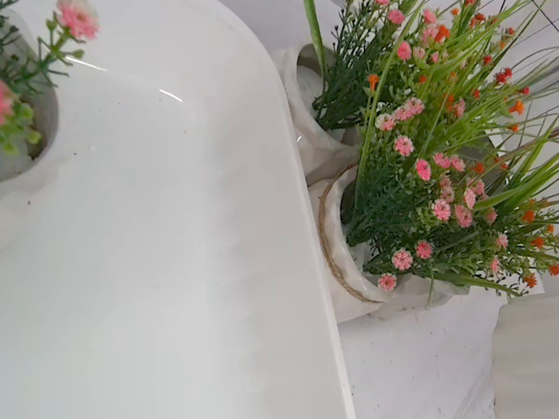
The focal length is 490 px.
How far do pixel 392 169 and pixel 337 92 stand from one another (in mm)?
78

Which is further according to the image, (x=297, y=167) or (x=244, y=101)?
(x=244, y=101)

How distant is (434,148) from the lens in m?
0.263

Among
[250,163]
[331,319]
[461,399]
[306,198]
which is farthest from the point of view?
[461,399]

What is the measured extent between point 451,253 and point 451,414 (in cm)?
24.6

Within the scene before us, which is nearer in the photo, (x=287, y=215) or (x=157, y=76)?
(x=287, y=215)

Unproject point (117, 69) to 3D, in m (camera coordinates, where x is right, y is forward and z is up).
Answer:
(-0.093, 0.305, 0.075)

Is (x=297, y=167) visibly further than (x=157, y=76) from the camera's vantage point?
No

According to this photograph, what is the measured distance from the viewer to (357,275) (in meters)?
0.288

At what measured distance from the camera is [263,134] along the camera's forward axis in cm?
30.4

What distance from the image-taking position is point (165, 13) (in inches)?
11.14

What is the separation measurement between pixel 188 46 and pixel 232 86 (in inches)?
1.31

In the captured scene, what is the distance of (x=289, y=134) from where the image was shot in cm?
29.6

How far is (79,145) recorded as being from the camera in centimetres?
28.0

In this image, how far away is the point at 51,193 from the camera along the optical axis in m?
0.260

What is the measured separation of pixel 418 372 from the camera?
0.438 m

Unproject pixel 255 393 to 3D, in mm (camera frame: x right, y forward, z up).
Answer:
(-13, 291, -105)

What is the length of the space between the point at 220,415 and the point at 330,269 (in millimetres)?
103

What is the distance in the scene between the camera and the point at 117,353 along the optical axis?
0.835 feet

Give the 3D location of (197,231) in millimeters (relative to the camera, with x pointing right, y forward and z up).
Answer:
(-49, 313, -14)

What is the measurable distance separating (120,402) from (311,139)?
0.588 ft

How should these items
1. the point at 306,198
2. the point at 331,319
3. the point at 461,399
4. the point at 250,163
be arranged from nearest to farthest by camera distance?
the point at 331,319 → the point at 306,198 → the point at 250,163 → the point at 461,399

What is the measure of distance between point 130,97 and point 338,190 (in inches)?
5.36
